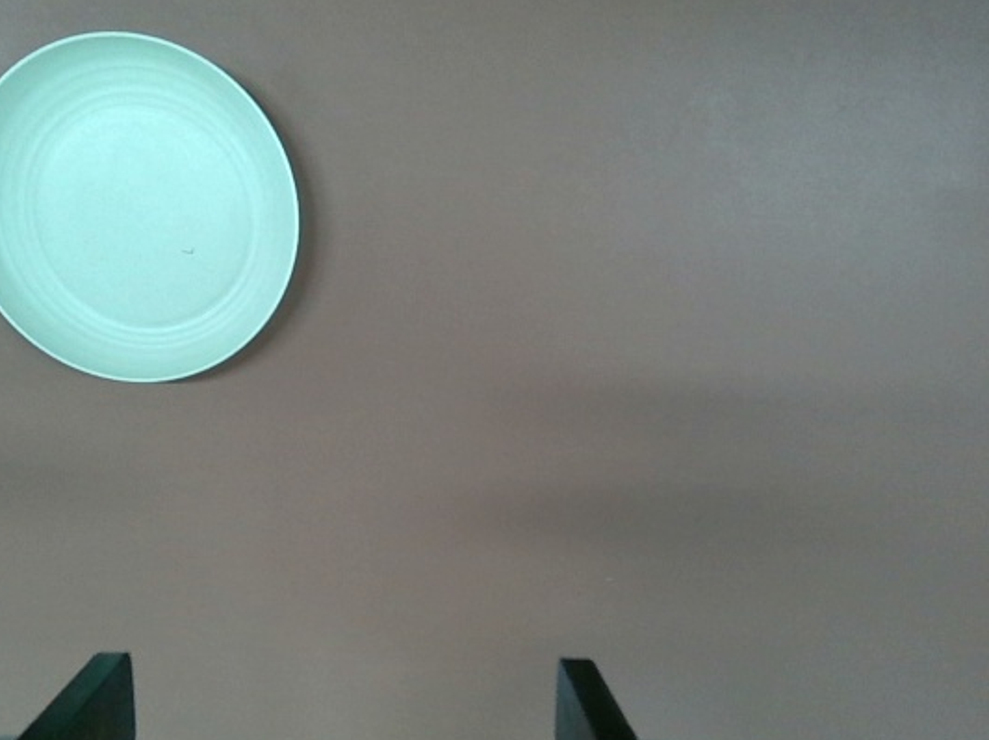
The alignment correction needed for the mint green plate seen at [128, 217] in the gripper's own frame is 174 millimeters left and 154 millimeters up.
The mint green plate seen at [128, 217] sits 424 millimeters from the gripper's fingertips.
